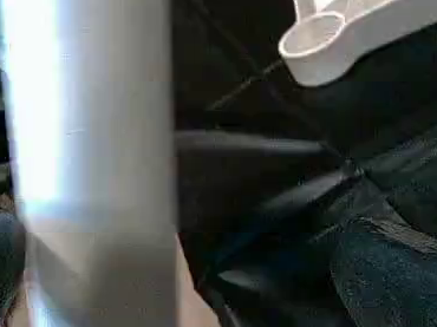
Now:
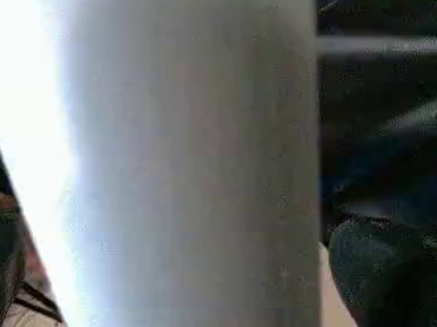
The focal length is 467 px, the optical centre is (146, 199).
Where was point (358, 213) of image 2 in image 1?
[232, 279]
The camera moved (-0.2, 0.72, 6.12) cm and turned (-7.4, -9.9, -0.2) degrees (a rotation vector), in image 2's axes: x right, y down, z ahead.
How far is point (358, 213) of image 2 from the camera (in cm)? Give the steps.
Match in image 1: (232, 279)
Lens distortion: small
With the camera's turn undone = (232, 279) rotated by (7.4, 9.9, 0.2) degrees = (317, 221)
Disparity in x = 317 − 358 = -41 px
Pixels from centre = 317 − 146 = 171 px
Depth = (focal length × move right − pixels from centre × move ahead) ÷ disparity = (467 × (-0.2) − 171 × 6.12) ÷ (-41) = (-93.4 − 1046.52) ÷ (-41) = -1139.92 ÷ (-41) = 27.8 cm
